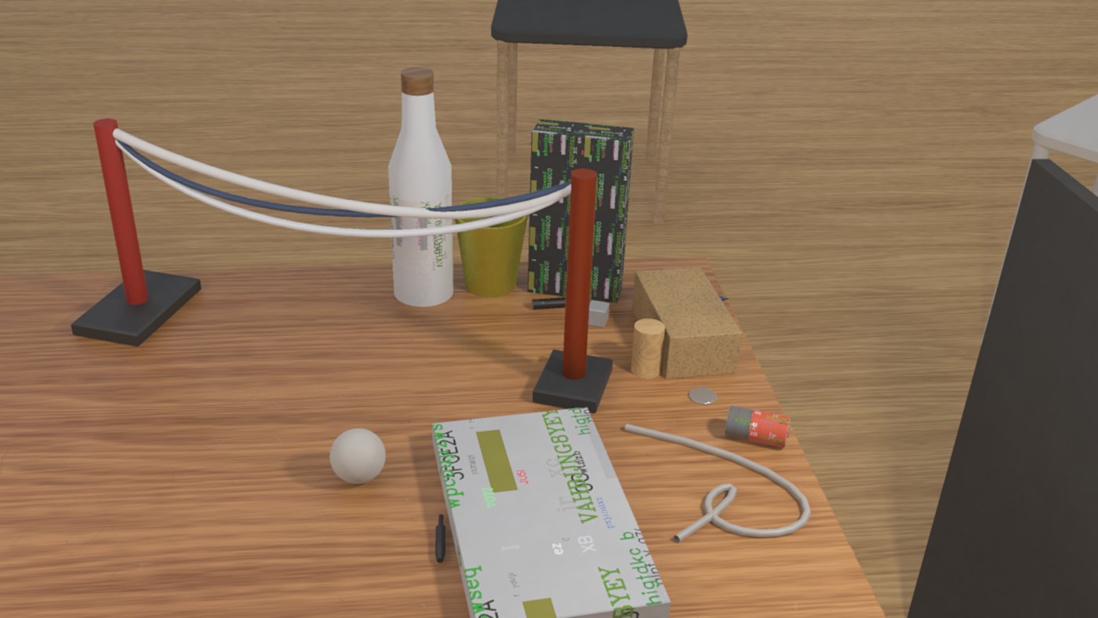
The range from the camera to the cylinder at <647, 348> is 987 mm.
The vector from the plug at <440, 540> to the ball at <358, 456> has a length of 95 mm.
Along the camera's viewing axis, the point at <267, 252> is 2473 mm out.
